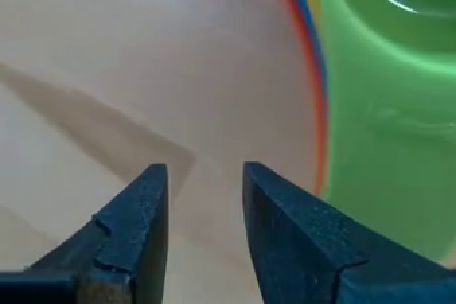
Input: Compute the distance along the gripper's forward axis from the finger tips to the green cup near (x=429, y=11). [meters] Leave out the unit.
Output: 0.048
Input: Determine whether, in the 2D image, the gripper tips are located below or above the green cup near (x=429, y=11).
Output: below
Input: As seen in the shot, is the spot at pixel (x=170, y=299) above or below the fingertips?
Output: below
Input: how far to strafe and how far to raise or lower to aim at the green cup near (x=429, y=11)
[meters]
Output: 0.075 right, 0.035 up
